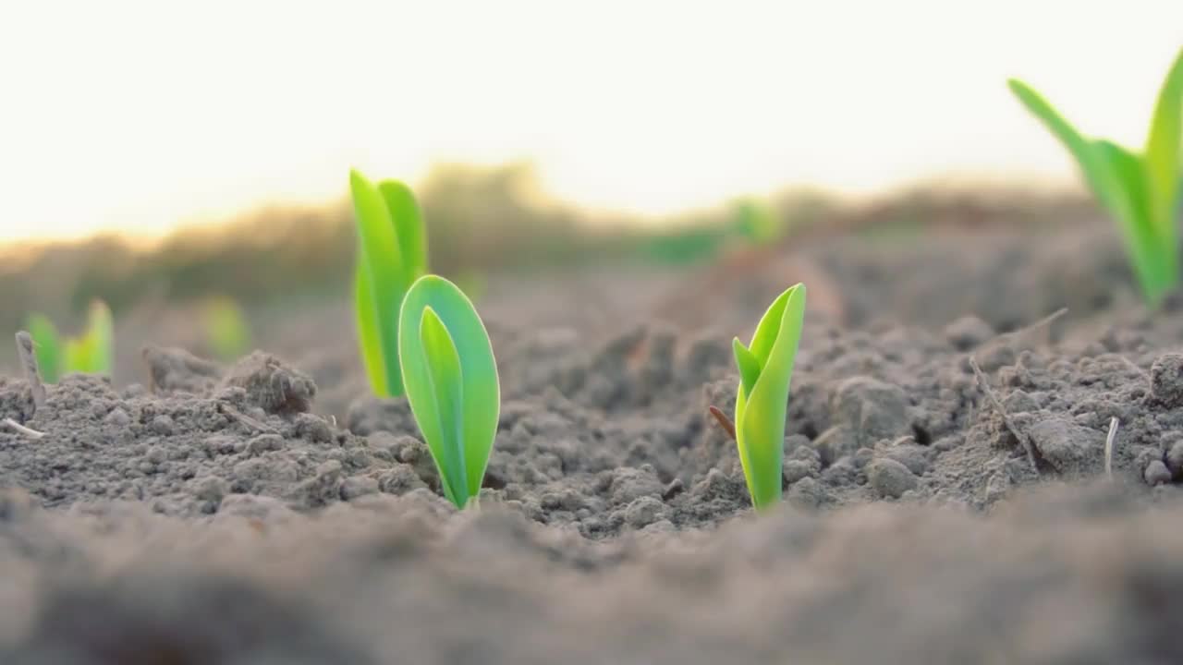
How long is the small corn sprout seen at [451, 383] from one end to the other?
Taking its longest dimension, the small corn sprout seen at [451, 383] measures about 3.9 cm.
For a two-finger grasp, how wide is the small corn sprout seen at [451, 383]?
In reality, the small corn sprout seen at [451, 383] is 1.6 cm wide.
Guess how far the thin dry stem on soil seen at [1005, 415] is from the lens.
The depth of the thin dry stem on soil seen at [1005, 415] is 25.4 cm.
